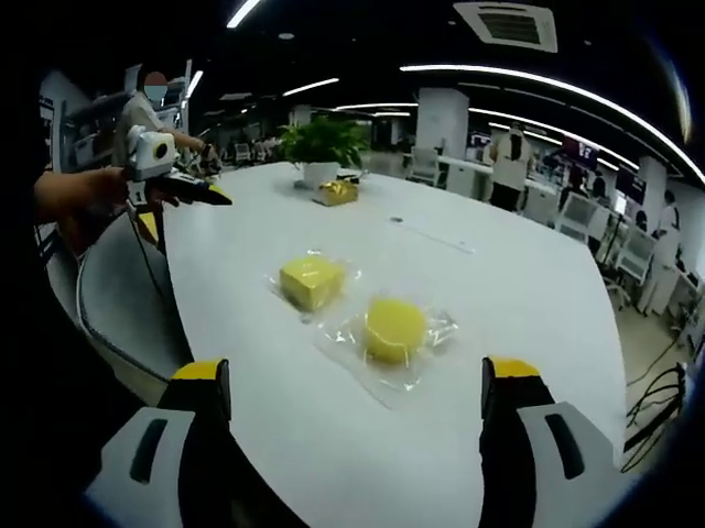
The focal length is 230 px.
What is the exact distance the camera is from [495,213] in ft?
2.69

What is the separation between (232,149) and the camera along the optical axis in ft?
15.66

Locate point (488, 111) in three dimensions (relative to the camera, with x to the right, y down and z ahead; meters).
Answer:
(3.437, -3.823, 4.328)

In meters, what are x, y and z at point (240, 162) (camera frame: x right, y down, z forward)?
(-2.787, -2.411, 4.863)

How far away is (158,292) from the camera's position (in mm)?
319

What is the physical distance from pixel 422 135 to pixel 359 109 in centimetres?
184.5

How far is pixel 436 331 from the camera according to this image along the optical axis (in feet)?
0.92

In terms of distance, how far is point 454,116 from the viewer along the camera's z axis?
420.5 centimetres

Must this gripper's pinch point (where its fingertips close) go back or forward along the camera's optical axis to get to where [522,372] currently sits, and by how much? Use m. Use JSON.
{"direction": "back", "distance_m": 0.058}

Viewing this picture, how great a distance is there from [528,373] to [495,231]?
710 millimetres

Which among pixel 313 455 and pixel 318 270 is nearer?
pixel 313 455

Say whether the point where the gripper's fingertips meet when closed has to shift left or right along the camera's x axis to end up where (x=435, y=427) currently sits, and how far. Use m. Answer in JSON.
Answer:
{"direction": "right", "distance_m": 0.072}

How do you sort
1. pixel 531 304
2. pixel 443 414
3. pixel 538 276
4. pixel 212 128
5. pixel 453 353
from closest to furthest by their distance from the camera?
pixel 443 414, pixel 453 353, pixel 531 304, pixel 538 276, pixel 212 128

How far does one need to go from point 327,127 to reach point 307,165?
0.579 feet

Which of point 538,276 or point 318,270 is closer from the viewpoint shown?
point 318,270

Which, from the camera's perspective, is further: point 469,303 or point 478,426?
point 469,303

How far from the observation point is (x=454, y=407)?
200 millimetres

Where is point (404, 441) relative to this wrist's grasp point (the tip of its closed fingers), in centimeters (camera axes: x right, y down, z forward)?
(3.8, 12.1, 4.4)

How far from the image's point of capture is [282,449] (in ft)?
0.52

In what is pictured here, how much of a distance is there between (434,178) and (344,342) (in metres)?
3.30

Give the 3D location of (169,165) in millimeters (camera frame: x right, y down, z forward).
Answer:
(-283, -145, 250)

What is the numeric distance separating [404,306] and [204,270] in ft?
1.32

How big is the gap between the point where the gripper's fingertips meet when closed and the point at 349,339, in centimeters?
17.4

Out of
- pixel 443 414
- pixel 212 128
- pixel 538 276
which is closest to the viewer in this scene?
pixel 443 414

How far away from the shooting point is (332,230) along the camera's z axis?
23.49 inches

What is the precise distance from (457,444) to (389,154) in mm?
5890

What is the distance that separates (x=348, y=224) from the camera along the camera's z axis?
24.98 inches
